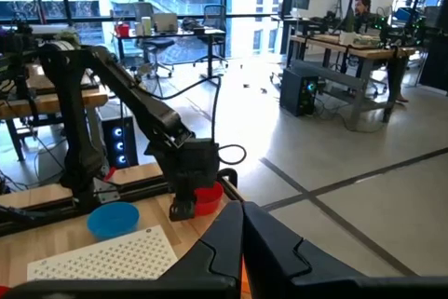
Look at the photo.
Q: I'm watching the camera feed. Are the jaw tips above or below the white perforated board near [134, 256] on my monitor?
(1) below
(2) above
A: 2
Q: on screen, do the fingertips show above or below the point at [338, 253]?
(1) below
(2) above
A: 2
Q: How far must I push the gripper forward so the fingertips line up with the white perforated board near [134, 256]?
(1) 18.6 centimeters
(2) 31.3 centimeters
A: 2
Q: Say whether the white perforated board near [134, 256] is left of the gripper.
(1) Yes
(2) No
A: 1
